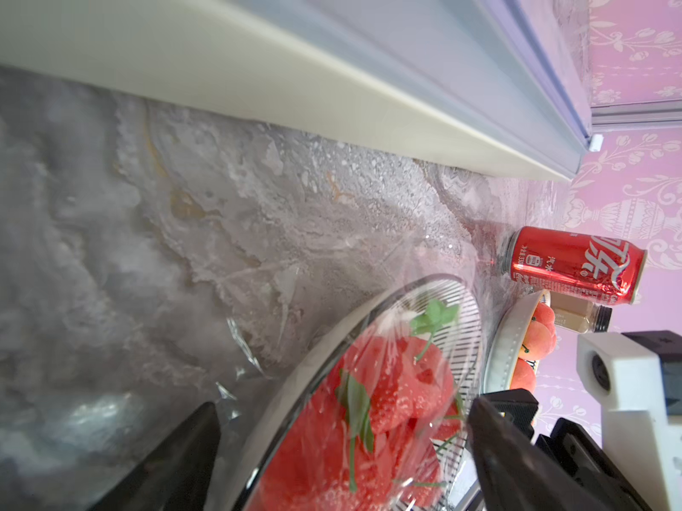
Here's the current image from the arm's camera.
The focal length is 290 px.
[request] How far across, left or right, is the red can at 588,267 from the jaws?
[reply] From here, 24.7 cm right.
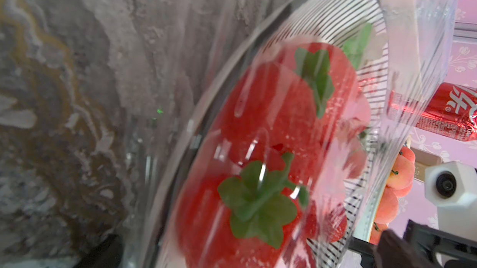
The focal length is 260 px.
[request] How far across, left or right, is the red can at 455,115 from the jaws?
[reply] From here, 25.2 cm right.
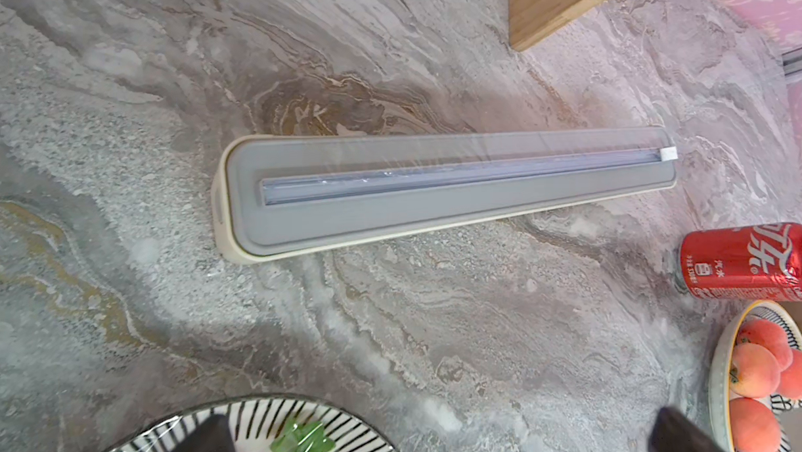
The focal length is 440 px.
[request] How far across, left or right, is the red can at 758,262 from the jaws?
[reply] From here, 28.2 cm right.
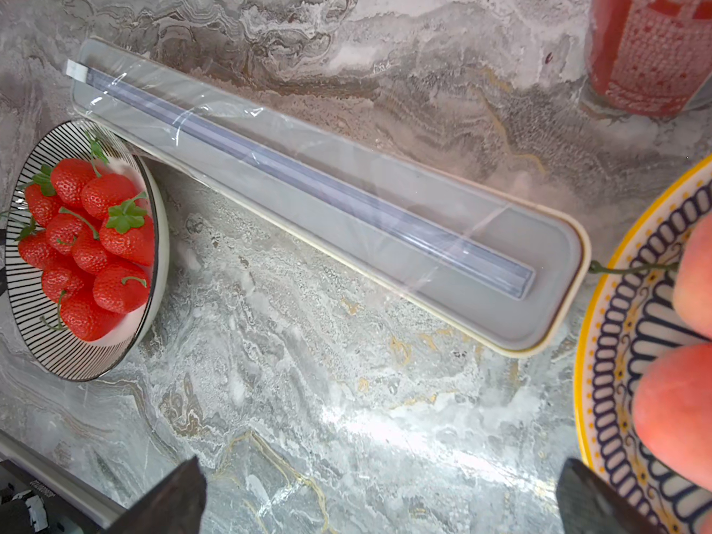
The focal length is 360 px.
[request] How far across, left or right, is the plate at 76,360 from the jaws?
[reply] From here, 28.0 cm left.
